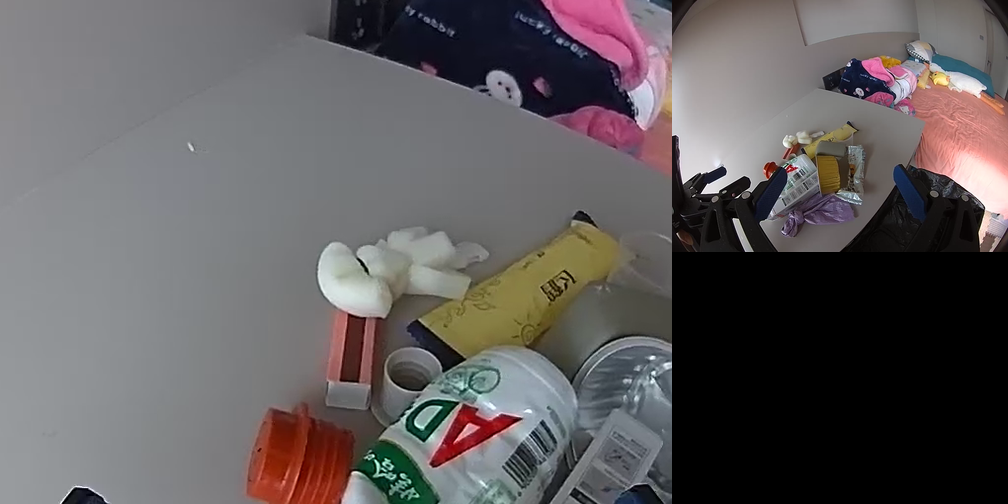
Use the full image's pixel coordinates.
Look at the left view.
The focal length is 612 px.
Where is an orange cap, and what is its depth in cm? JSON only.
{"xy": [299, 460], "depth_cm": 20.5}
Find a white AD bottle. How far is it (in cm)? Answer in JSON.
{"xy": [450, 481], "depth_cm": 21.4}
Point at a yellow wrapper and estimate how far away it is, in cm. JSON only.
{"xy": [531, 289], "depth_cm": 30.1}
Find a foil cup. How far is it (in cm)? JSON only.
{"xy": [660, 422], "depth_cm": 22.8}
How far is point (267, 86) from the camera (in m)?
0.451
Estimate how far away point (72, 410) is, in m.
0.251
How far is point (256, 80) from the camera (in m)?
0.459
